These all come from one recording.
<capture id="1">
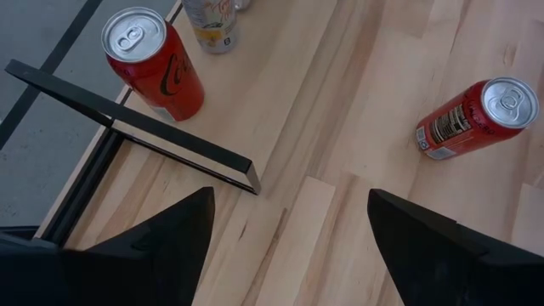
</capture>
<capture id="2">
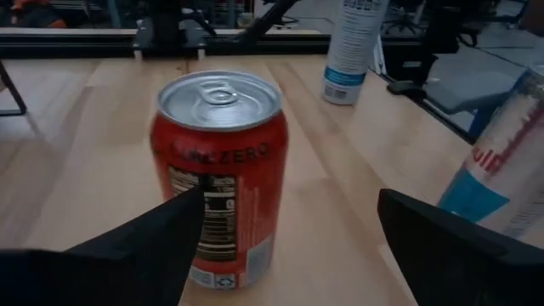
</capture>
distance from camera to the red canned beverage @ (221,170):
11 cm
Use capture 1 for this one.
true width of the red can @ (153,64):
6 cm
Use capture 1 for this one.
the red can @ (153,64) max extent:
12 cm
